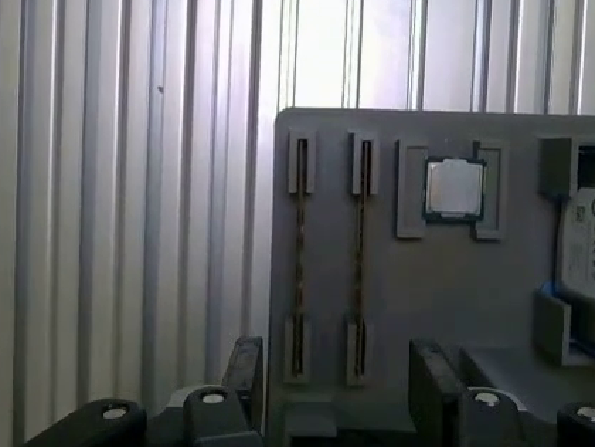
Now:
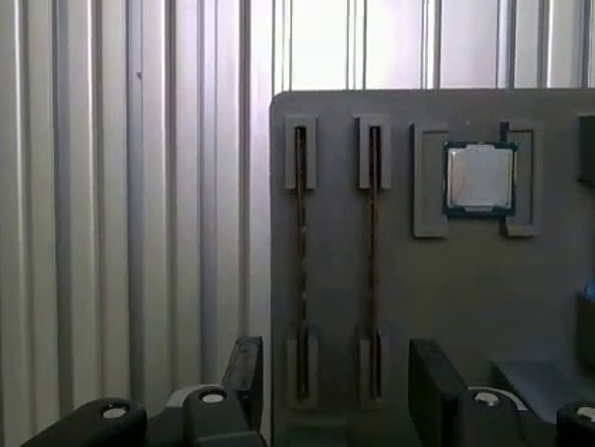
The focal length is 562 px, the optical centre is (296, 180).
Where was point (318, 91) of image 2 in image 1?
[318, 109]
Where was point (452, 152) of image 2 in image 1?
[431, 165]
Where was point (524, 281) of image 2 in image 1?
[490, 278]
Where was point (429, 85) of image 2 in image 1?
[414, 105]
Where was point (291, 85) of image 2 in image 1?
[294, 102]
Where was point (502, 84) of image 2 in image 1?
[475, 107]
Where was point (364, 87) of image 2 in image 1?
[358, 105]
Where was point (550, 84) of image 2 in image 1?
[516, 108]
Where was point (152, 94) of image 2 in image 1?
[172, 105]
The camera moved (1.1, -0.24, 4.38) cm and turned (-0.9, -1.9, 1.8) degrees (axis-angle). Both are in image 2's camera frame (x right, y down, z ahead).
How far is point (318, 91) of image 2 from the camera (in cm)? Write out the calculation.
In image 1: (318, 109)
Lens distortion: small
Without the rotation = (318, 109) rotated by (0.9, 1.9, -1.8) degrees = (334, 99)
Disparity in x = 334 - 318 = 16 px
Pixels from centre = 334 - 296 = 38 px
Depth = (focal length * move right - pixels from centre * move ahead) / disparity = (562 * 1.1 - 38 * 4.38) / 16 = (618.2 - 166.44) / 16 = 451.76 / 16 = 28.2 cm
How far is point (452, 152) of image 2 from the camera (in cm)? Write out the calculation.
In image 1: (431, 165)
Lens distortion: small
Without the rotation = (431, 165) rotated by (0.9, 1.9, -1.8) degrees = (450, 151)
Disparity in x = 450 - 452 = -2 px, too small to triangulate
Depth by eye ~ 27.7 cm
